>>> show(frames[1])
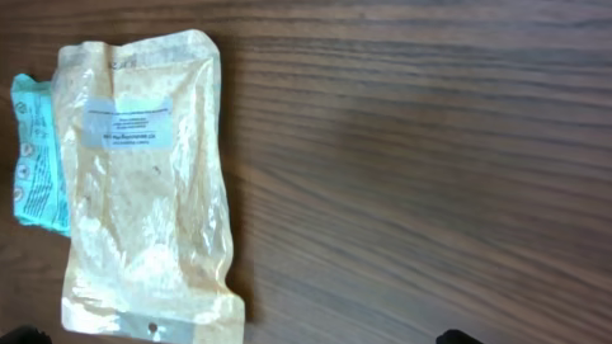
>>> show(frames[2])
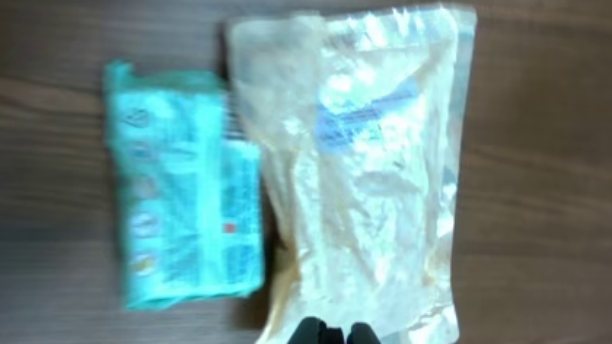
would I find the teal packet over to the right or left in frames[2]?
left
